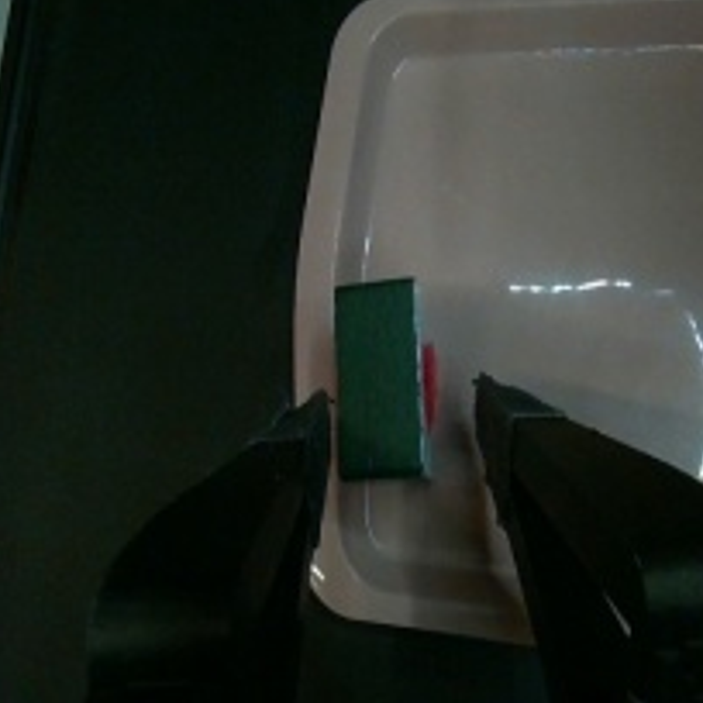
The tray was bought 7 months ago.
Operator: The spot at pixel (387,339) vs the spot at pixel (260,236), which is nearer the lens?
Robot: spot at pixel (387,339)
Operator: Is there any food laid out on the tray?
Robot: No, there isn't.
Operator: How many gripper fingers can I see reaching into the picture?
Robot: There are two gripper fingers.
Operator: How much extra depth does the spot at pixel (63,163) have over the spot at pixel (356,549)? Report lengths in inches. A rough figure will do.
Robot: 2
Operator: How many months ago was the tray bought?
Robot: 7 months ago
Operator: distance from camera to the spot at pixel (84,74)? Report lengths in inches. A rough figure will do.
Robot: 8
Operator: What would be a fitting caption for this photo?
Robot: Gripper reaching for a green block
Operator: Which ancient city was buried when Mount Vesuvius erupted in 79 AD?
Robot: Pompeii was buried by that eruption, along with nearby Herculaneum.
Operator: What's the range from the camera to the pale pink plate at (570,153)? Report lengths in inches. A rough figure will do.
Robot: 7
